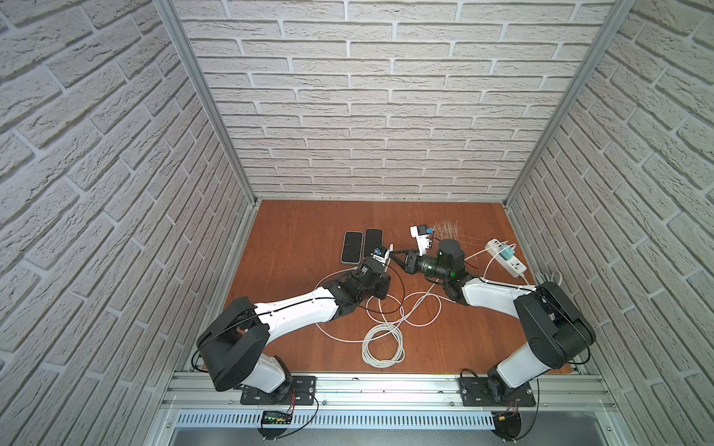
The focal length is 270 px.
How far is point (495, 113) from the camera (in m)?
0.95
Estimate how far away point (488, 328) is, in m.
0.87
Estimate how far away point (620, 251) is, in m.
0.71
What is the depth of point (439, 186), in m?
1.21
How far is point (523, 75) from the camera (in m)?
0.85
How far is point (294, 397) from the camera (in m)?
0.74
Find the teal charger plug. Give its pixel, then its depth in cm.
(507, 254), 97.5 cm
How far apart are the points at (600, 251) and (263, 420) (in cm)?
105.4
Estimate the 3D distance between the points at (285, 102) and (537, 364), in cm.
100.3
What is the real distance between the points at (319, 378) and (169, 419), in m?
0.40
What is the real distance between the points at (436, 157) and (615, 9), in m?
0.61
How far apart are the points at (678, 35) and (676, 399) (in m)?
0.79
